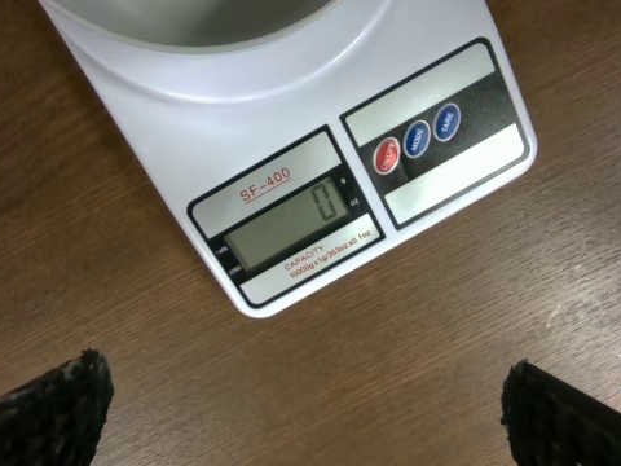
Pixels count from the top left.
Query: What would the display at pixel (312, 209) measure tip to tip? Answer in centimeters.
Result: Approximately 5.2 cm.
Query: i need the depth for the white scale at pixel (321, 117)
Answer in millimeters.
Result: Approximately 170 mm.
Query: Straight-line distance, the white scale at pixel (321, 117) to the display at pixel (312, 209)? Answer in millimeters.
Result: Approximately 38 mm.
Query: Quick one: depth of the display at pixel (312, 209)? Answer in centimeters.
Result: Approximately 18.0 cm.
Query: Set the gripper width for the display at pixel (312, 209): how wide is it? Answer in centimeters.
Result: Approximately 1.7 cm.
